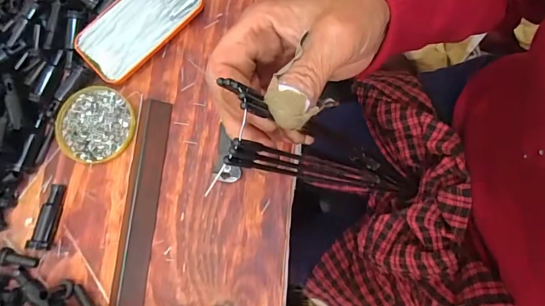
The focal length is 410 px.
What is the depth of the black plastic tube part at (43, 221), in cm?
42.6
